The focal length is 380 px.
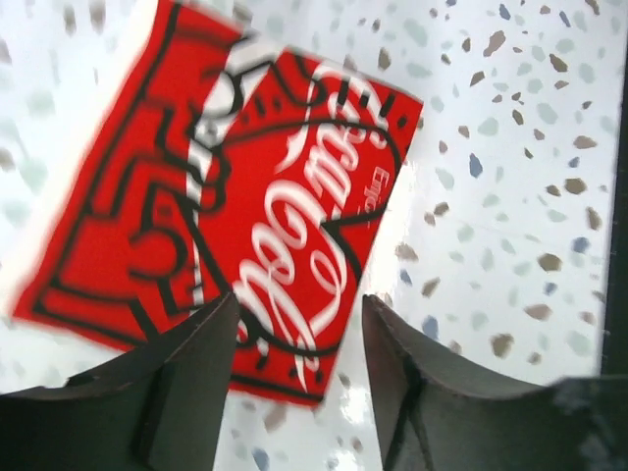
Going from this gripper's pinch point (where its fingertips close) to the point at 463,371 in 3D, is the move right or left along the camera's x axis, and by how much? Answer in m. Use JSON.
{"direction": "right", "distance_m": 0.037}

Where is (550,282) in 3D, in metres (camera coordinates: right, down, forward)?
(0.182, 0.034, 0.300)

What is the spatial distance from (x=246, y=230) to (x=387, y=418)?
169mm

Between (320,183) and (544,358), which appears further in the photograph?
(544,358)

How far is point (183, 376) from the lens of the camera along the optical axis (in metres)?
0.088

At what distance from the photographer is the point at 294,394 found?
0.805 ft

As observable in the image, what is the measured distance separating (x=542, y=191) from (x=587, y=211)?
1.66 inches

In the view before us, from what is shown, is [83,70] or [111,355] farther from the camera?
[83,70]

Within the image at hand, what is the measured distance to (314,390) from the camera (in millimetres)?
248

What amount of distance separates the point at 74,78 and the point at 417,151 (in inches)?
10.48

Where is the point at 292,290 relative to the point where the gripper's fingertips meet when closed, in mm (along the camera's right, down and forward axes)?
(-10, 9, 98)

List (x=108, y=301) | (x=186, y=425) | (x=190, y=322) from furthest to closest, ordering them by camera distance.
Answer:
(x=108, y=301) → (x=190, y=322) → (x=186, y=425)

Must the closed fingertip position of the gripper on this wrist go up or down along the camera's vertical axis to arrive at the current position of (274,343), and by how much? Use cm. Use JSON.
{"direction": "down", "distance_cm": 4.2}

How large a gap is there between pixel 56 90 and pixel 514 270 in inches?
14.63

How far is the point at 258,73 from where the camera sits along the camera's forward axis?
0.895 ft

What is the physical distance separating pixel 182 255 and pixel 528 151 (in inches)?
11.16

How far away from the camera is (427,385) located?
0.222ft

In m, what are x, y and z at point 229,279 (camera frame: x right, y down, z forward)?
(-0.058, 0.026, 0.243)

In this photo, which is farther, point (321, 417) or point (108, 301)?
point (321, 417)

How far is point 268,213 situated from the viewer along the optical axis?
9.89 inches

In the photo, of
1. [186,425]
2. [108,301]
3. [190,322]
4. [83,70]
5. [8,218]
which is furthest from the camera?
[83,70]

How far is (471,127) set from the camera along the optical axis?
31.3cm

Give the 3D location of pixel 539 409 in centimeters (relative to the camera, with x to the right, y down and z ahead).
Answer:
(2.3, 1.8, 4.0)

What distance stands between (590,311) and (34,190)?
1.395 feet

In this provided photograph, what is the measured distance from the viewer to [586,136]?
324 mm

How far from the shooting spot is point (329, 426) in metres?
0.264

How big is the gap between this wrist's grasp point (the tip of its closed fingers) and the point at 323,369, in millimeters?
118
